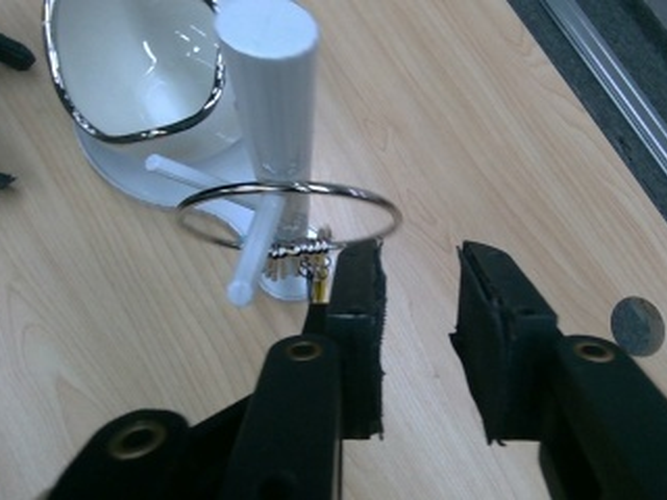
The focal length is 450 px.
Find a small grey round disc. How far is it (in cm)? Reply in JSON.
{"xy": [638, 323], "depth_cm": 37.8}
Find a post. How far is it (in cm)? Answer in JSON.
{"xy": [267, 94], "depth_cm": 9.7}
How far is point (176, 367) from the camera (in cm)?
30.7
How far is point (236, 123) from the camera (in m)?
0.286
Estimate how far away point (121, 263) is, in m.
0.317
